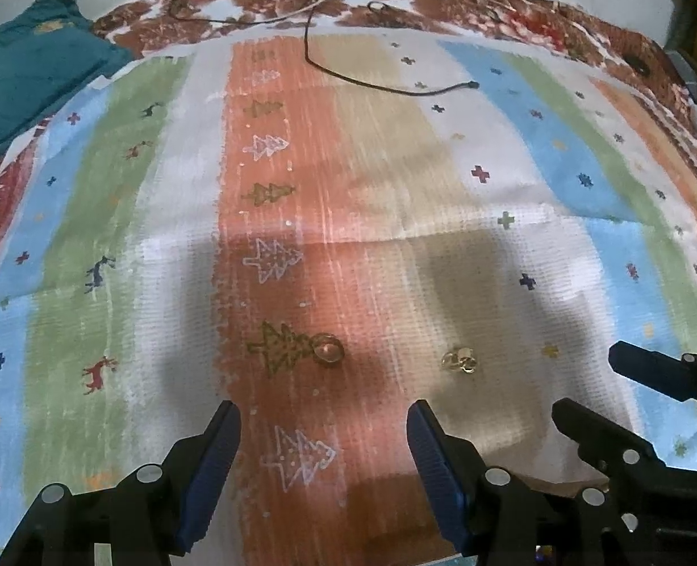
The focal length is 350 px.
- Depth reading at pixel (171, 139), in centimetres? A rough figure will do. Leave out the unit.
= 31
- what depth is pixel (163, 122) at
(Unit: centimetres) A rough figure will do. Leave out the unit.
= 32
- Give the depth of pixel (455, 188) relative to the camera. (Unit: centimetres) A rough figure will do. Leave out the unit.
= 28
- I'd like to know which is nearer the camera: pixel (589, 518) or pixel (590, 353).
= pixel (589, 518)
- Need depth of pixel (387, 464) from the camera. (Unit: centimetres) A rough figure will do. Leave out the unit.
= 18
